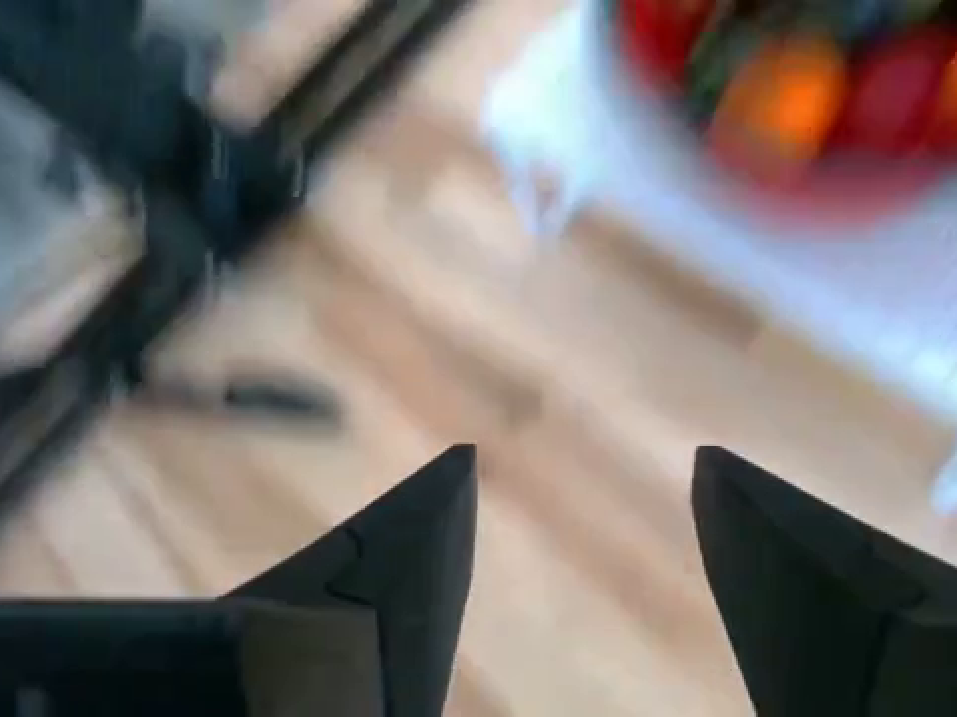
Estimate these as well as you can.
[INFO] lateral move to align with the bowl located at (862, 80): Right: 0.113 m.
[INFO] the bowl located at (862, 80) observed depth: 0.236 m.
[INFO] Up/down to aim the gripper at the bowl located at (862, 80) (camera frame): Up.
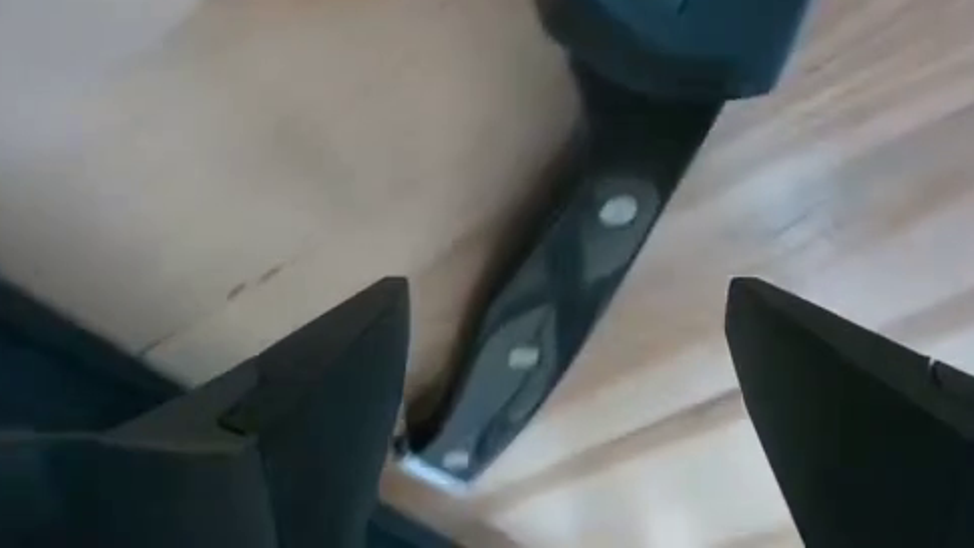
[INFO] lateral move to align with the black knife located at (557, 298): Left: 0.003 m.
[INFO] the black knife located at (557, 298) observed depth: 0.123 m.
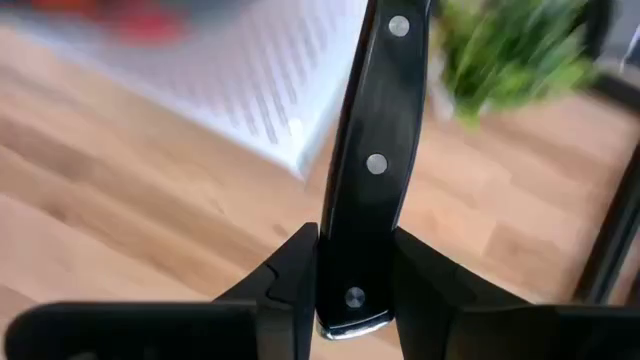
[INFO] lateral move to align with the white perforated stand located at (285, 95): Left: 0.037 m.
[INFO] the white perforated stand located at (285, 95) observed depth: 0.240 m.
